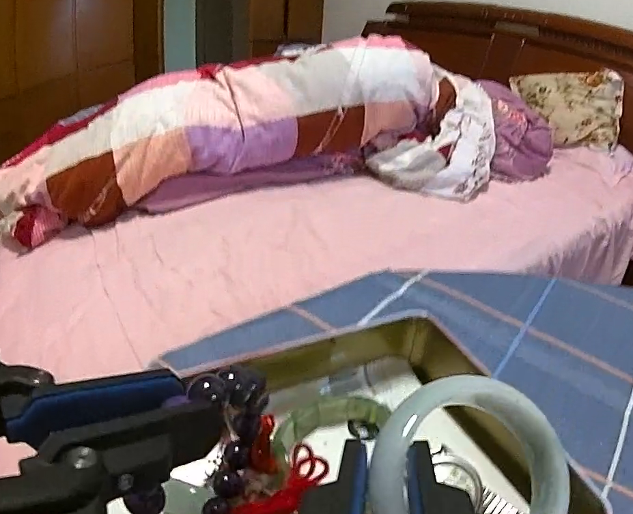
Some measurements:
**Find the red tassel. Give the pixel, then the depth in inches.**
<272, 505>, 5.1 in

**Okay, how far behind the spot at pixel <321, 303> does the spot at pixel <594, 31> sit? [inches]**
41.1 in

